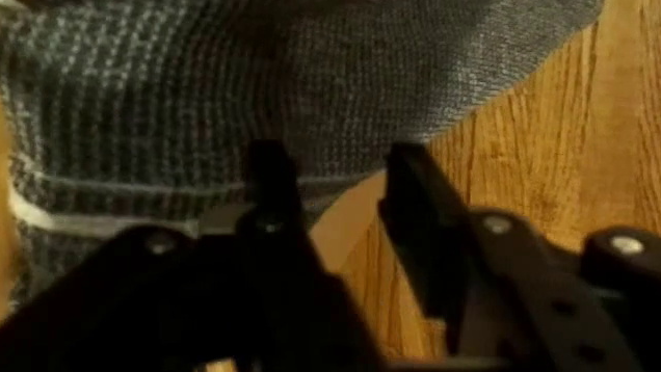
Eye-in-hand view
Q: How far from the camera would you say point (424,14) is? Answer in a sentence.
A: The estimated depth of point (424,14) from the camera is 11.2 in.
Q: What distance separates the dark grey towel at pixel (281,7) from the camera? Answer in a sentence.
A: The distance from the camera to the dark grey towel at pixel (281,7) comes out to 7.8 in.
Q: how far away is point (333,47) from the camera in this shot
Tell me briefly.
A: Point (333,47) appears at a camera distance of 9.0 in.
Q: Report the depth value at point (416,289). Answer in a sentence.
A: In this image, the depth of point (416,289) is roughly 6.2 in.
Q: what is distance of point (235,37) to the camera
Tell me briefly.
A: Measured from the camera, point (235,37) is 7.4 in away.
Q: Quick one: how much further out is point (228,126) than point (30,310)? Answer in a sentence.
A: With point (30,310) set to zero depth, point (228,126) sits at 3.4 in.
